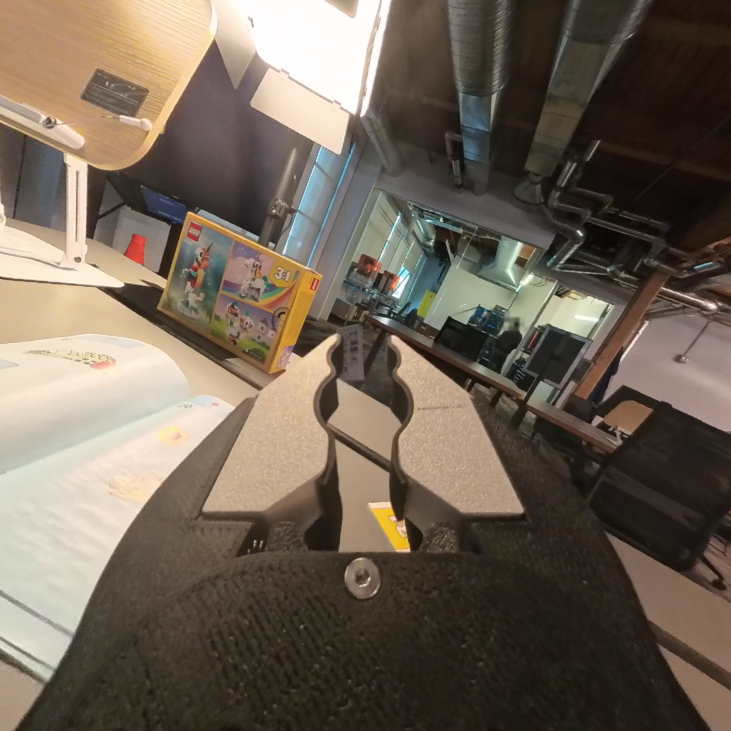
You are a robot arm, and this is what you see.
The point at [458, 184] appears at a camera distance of 4.351 m.
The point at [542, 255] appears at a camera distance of 4.623 m.
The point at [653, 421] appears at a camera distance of 1.410 m.
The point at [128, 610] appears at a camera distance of 0.050 m.
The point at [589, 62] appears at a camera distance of 2.043 m.
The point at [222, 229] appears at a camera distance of 0.390 m.
